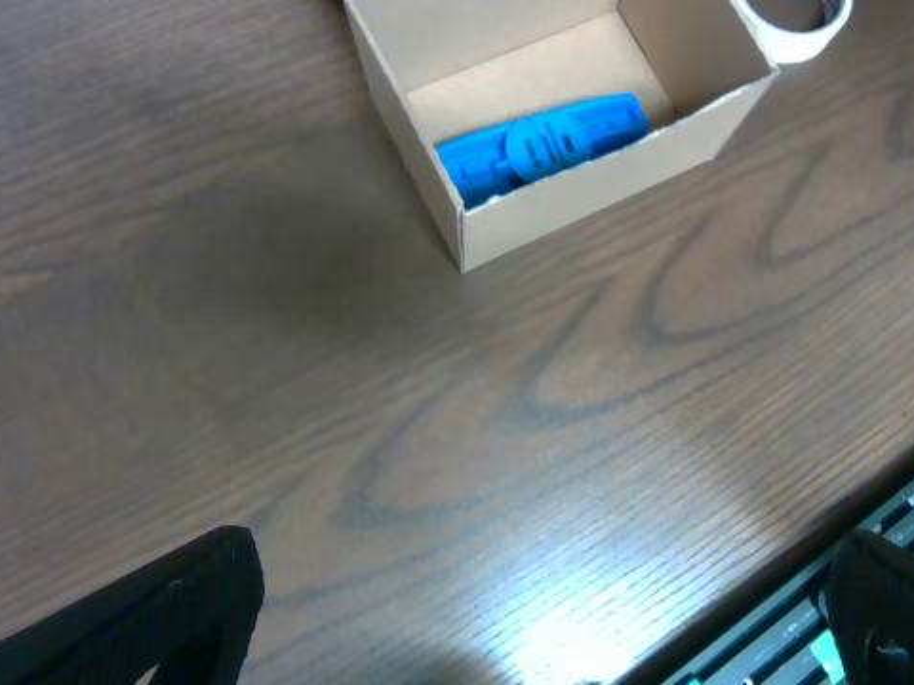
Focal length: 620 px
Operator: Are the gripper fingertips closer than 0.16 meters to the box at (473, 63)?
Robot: no
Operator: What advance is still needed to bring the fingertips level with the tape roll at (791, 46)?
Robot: 40.6 centimeters
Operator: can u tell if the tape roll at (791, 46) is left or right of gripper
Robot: right
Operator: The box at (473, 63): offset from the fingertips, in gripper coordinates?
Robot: 4.7 centimeters left, then 5.9 centimeters up, then 38.7 centimeters forward
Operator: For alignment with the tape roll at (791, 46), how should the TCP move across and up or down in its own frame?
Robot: 17.4 centimeters right, then 7.0 centimeters up
